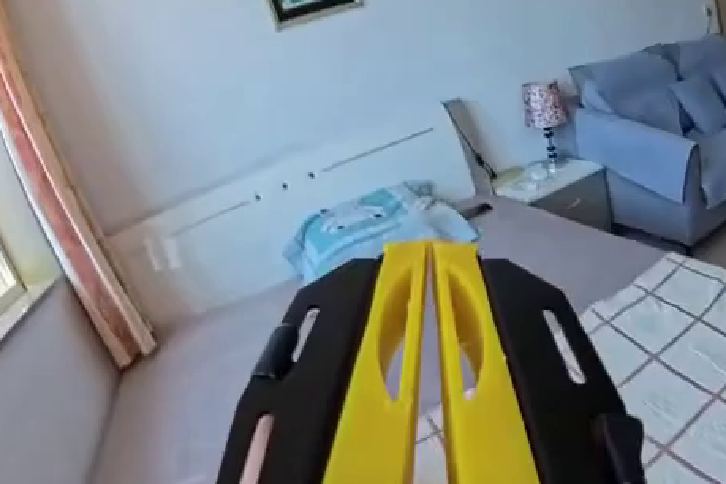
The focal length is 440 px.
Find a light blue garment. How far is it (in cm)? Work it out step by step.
Location: (405, 212)
Opposite edges: (284, 249), (451, 208)
Apparent size = √((451 - 284)² + (249 - 208)²) = 172 px
Physical size ≈ 74.9 cm
Distance from the camera = focal length · physical size / apparent size = 440 · 74.9 / 172 = 191.6 cm
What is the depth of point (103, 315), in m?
1.413
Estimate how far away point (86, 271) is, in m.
1.360
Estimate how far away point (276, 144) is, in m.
1.864
